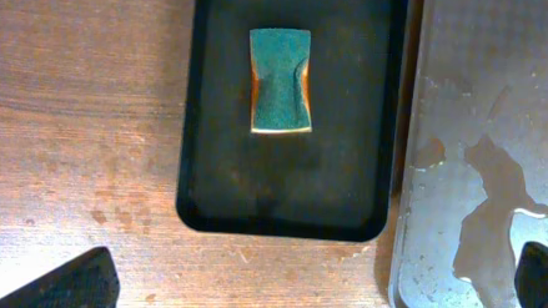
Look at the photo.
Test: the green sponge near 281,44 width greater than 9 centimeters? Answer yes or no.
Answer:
no
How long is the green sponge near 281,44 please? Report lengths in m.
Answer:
0.094 meters
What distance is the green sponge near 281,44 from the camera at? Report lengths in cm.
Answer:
36.7 centimeters
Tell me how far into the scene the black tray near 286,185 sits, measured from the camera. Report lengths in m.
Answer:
0.396 meters
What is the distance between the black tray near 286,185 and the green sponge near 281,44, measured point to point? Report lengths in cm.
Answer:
13.5 centimeters
